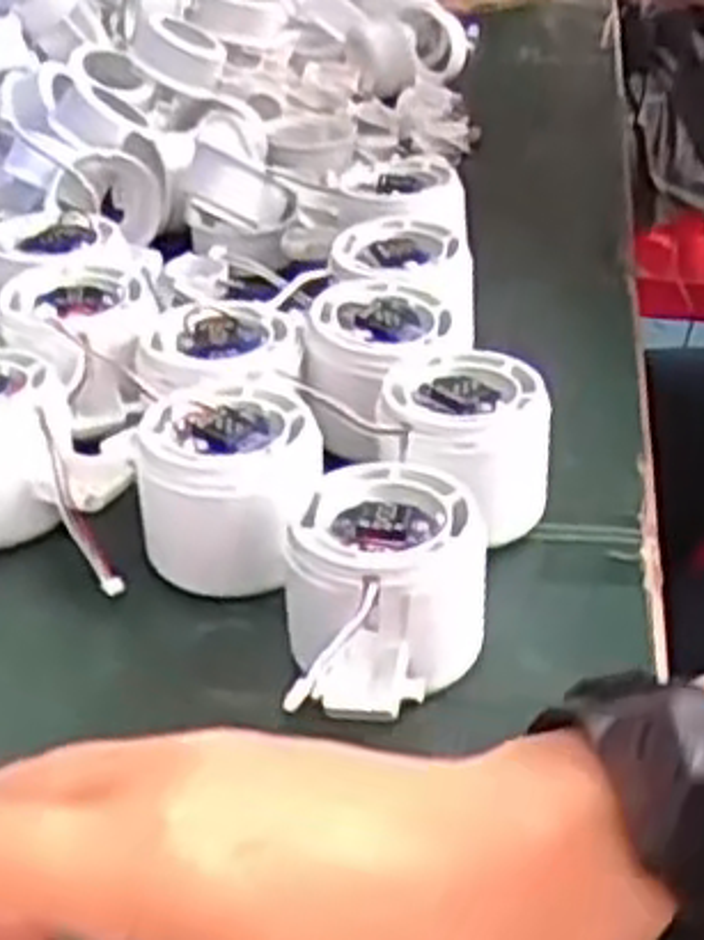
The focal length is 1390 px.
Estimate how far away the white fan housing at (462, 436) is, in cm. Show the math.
Endpoints: (489, 350), (490, 547)
Physical span ~ 6.8 cm
Span in the image = sqrt((490 - 489)**2 + (547 - 350)**2) = 197 px
Depth = focal length * physical span / span in the image = 1390 * 6.8 / 197 = 48.0 cm
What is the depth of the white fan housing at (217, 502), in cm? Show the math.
Endpoints: (228, 379), (228, 598)
Physical span ~ 7.1 cm
Span in the image = 598 - 379 = 219 px
Depth = focal length * physical span / span in the image = 1390 * 7.1 / 219 = 45.1 cm
